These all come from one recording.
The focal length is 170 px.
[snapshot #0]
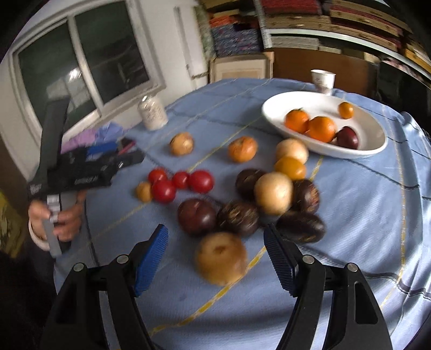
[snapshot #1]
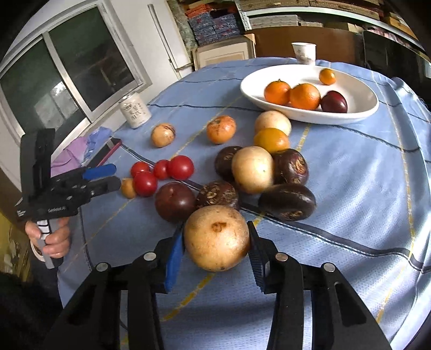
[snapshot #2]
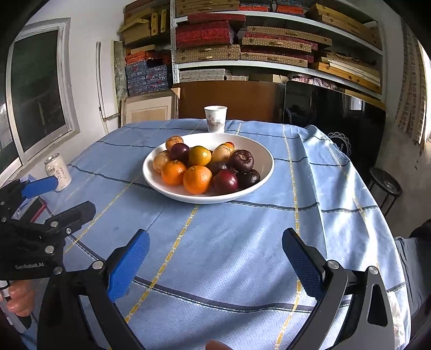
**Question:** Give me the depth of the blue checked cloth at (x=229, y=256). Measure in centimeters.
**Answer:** 19.2 cm

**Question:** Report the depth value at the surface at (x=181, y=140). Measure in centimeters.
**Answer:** 33.8 cm

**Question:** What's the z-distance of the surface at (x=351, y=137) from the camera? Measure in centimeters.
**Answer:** 97.6 cm

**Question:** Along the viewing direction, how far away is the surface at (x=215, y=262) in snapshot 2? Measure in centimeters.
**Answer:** 18.6 cm

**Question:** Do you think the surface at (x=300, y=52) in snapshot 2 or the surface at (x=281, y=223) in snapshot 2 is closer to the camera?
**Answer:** the surface at (x=281, y=223) in snapshot 2

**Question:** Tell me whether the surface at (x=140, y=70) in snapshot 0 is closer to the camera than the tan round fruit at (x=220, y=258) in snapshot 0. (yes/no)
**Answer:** no

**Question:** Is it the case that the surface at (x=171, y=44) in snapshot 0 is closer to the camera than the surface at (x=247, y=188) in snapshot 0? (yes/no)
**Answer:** no

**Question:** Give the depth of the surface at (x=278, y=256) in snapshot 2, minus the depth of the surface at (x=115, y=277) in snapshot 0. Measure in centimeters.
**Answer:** 13.0 cm

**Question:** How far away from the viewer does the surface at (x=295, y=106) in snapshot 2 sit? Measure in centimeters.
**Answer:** 102.7 cm

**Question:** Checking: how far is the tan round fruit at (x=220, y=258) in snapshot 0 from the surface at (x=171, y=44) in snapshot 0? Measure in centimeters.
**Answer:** 168.1 cm

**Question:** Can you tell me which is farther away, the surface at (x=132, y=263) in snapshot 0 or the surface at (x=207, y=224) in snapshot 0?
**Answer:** the surface at (x=207, y=224) in snapshot 0

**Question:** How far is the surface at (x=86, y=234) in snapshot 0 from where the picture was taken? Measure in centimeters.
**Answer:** 18.6 cm

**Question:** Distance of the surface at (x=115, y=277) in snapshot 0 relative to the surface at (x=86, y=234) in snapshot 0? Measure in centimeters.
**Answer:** 20.5 cm

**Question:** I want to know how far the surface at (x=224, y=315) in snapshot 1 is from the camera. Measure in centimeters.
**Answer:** 9.4 cm

